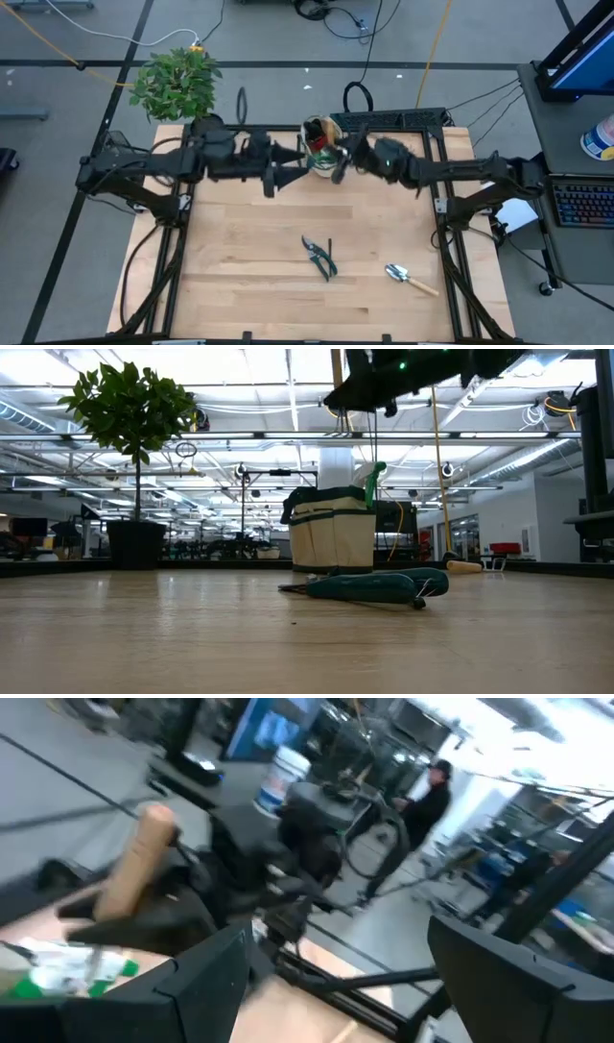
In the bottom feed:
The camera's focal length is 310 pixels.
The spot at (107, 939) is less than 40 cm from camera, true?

Yes

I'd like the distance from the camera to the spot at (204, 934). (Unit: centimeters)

I'd estimate 22.6 cm.

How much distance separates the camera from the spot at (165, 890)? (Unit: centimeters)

23.2 cm, roughly.

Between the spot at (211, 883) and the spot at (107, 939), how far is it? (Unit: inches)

I get 3.1 in.

